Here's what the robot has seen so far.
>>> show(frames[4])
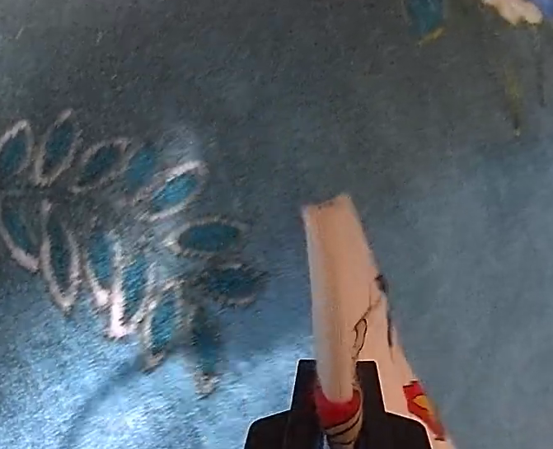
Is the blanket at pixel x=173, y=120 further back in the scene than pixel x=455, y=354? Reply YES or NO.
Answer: NO
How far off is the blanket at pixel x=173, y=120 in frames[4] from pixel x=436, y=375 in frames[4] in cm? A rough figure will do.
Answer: That's roughly 15cm.
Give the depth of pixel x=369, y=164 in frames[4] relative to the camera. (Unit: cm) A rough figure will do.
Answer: It's about 20cm away.
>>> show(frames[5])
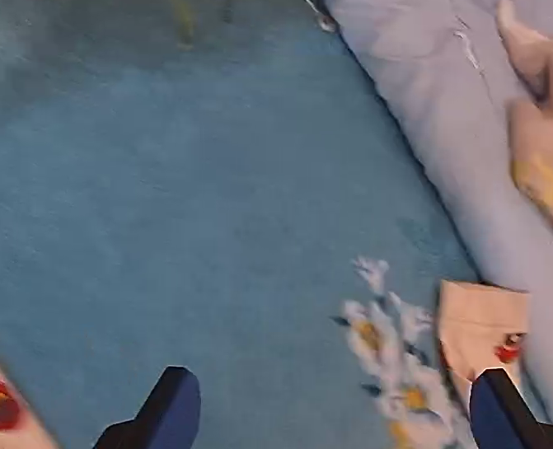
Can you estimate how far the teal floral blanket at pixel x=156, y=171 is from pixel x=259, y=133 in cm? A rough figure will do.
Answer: Approximately 8cm.
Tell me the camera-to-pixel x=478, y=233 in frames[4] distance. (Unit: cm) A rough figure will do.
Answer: 24cm or so.
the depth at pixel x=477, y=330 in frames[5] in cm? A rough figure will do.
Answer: Somewhere near 38cm.
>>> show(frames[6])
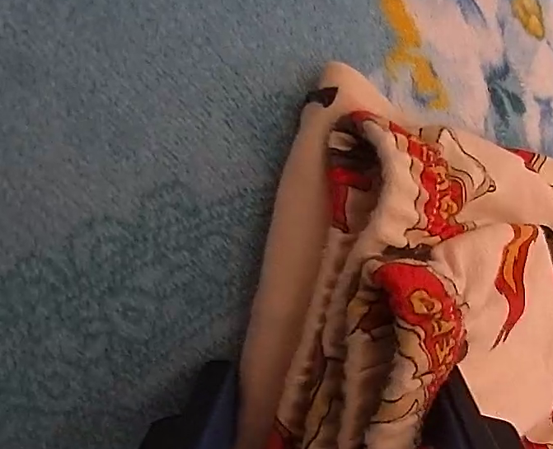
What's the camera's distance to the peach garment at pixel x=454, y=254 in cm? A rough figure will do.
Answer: The camera is 12cm from the peach garment at pixel x=454, y=254.
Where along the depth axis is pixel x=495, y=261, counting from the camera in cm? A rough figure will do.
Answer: It's 13cm away.
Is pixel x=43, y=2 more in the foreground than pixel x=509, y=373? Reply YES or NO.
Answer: YES
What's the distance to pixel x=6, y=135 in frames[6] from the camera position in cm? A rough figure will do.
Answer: Approximately 8cm.
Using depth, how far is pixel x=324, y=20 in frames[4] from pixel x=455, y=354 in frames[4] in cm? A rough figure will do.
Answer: 16cm or so.
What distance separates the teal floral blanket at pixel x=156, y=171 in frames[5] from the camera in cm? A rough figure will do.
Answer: 27cm from the camera.
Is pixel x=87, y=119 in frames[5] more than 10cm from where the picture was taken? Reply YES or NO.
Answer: YES
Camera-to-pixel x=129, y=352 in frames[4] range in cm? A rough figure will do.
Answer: That's 14cm.
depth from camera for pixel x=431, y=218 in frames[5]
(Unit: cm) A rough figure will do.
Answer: Pixel x=431, y=218 in frames[5] sits about 40cm away.
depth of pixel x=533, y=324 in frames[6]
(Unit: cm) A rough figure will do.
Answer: Approximately 15cm.
